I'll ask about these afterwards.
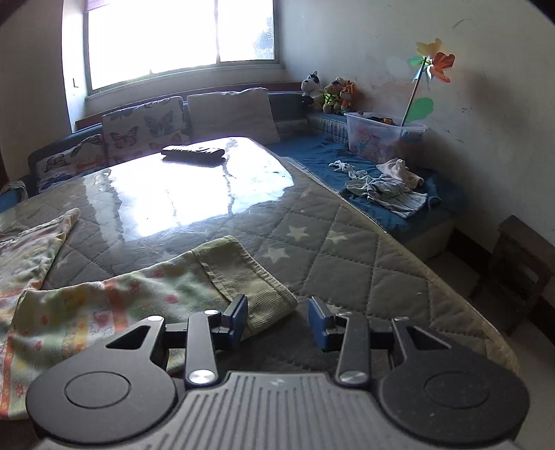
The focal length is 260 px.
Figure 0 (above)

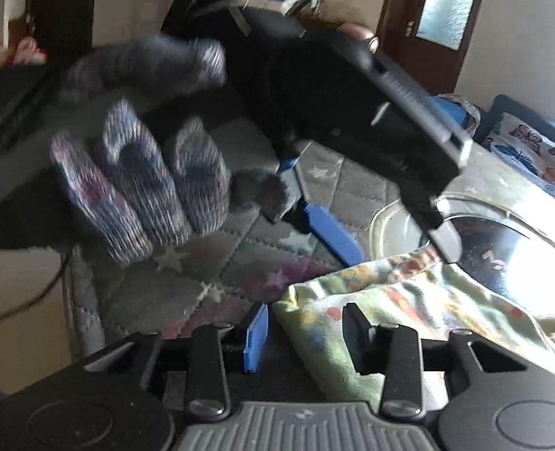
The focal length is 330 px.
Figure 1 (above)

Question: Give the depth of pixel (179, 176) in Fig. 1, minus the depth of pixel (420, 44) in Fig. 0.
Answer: -28.7 in

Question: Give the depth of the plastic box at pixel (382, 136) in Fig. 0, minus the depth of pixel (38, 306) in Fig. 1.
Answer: 39.5 in

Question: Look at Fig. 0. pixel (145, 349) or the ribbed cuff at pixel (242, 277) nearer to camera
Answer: Pixel (145, 349)

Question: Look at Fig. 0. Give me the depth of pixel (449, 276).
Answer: 42.0 in

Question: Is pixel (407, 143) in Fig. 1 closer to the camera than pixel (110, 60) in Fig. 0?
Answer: Yes

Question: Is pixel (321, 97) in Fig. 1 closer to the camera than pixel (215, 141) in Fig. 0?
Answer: Yes

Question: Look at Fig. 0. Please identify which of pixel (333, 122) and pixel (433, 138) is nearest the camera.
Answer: Pixel (433, 138)

